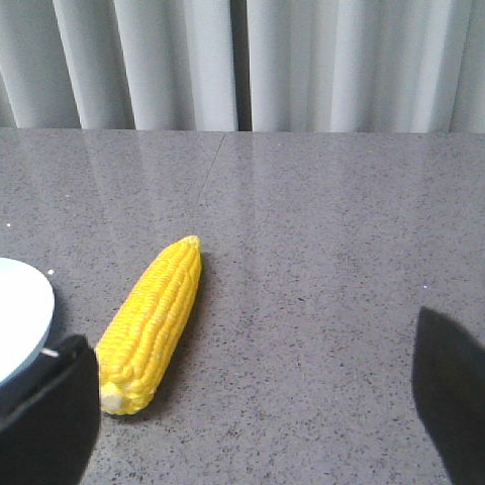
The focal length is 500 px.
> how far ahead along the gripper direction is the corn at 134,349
Estimated 172 mm.
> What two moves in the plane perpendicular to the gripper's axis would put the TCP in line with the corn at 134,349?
Move 77 mm to the left and 111 mm down.
